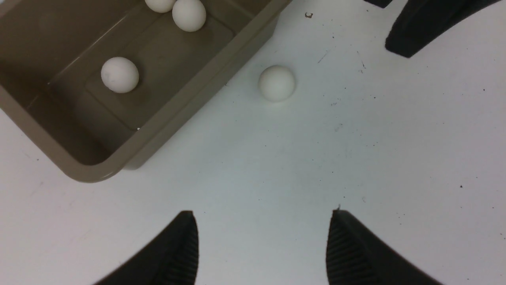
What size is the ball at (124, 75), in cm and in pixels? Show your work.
True span ≈ 4.0 cm
Edges: (101, 75), (138, 75)
Apparent span = 138 - 101 = 37 px
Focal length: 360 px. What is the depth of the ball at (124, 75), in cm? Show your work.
Distance from the camera = focal length * true span / apparent span = 360 * 4.0 / 37 = 38.9 cm
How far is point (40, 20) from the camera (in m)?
0.385
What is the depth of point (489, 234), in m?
0.352
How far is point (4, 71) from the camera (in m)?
0.374
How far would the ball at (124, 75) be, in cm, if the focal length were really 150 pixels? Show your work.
Distance from the camera = focal length * true span / apparent span = 150 * 4.0 / 37 = 16.2 cm
